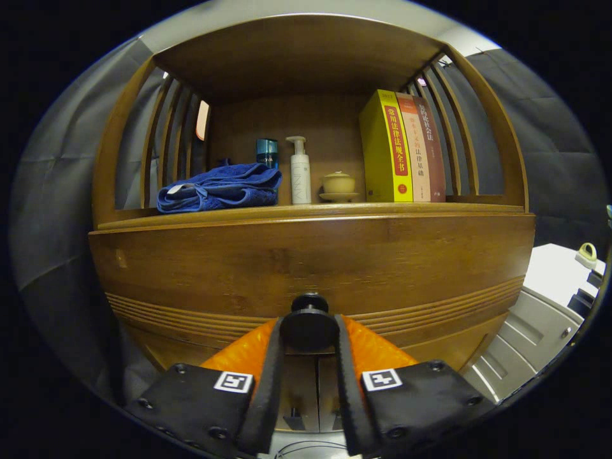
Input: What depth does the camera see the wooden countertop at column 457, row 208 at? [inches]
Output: 5.6
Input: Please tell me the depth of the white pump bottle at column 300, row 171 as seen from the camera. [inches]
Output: 19.0
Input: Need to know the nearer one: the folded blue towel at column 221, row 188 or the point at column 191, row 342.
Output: point at column 191, row 342
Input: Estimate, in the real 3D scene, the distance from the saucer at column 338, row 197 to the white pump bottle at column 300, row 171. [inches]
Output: 4.6
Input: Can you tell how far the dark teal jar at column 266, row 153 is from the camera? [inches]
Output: 17.6
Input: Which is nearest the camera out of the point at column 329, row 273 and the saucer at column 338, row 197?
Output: point at column 329, row 273
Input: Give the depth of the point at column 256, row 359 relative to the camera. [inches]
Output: 3.2
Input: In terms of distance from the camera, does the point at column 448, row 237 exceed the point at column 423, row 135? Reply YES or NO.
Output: NO
